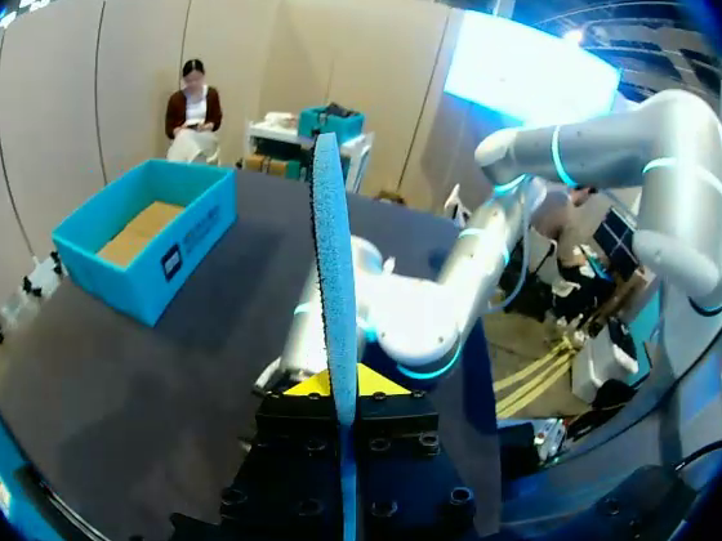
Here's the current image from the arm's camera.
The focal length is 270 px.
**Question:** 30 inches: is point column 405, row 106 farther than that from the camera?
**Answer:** yep

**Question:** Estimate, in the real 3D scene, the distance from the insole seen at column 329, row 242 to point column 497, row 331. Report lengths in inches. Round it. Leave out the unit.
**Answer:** 74

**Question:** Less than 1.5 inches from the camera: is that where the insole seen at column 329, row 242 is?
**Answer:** nope

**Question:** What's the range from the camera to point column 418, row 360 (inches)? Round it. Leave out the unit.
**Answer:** 11

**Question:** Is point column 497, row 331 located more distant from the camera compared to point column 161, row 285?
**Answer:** yep

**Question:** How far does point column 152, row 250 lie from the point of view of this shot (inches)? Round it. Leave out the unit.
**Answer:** 14

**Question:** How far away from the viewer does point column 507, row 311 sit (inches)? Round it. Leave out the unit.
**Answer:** 72

